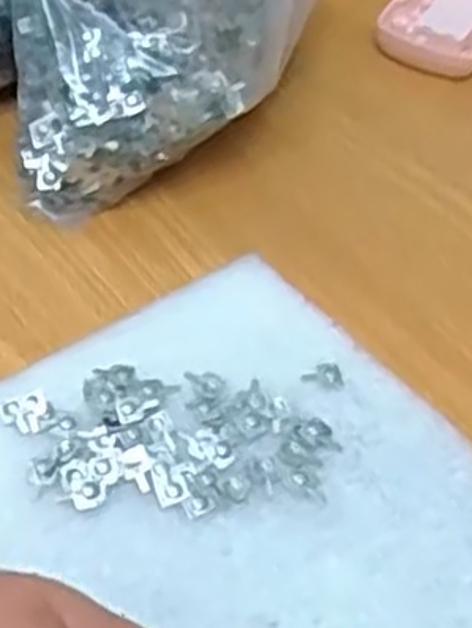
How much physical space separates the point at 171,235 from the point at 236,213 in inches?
1.16

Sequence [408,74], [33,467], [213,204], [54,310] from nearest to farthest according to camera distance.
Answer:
[33,467]
[54,310]
[213,204]
[408,74]

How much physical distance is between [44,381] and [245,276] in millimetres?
89

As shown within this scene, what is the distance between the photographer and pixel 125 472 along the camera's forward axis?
1.058 ft

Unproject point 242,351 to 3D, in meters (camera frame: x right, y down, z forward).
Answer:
(0.002, 0.013, 0.357)

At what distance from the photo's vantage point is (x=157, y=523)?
12.36 inches

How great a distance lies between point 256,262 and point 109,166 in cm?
7.1

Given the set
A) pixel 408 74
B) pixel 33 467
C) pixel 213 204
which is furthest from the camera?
pixel 408 74

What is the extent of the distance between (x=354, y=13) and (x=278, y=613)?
1.139ft

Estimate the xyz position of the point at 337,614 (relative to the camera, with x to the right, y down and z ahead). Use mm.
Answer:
(28, 85, 301)

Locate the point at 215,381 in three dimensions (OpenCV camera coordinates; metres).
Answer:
(-0.007, 0.023, 0.348)

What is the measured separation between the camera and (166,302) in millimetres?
371

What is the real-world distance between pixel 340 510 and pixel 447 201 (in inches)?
6.53

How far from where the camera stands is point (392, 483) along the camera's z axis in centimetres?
33.0

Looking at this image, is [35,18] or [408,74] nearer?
[35,18]

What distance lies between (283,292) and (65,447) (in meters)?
0.104

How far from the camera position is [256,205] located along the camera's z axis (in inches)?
16.65

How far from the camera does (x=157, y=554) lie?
0.307 meters

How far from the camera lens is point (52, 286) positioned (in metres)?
0.388

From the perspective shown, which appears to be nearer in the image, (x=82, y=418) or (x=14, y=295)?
(x=82, y=418)

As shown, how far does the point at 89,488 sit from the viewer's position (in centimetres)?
31.7

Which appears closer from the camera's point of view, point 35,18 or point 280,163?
point 35,18

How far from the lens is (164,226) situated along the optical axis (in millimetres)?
415
